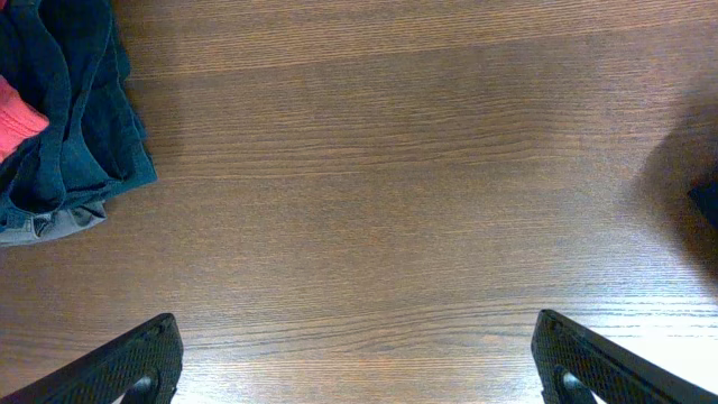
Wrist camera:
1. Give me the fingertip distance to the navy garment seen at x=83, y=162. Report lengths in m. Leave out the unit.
0.306
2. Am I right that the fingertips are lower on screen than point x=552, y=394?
no
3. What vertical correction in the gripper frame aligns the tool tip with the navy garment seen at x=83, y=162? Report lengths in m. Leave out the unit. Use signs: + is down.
0.027
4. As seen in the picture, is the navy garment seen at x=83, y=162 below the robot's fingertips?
no
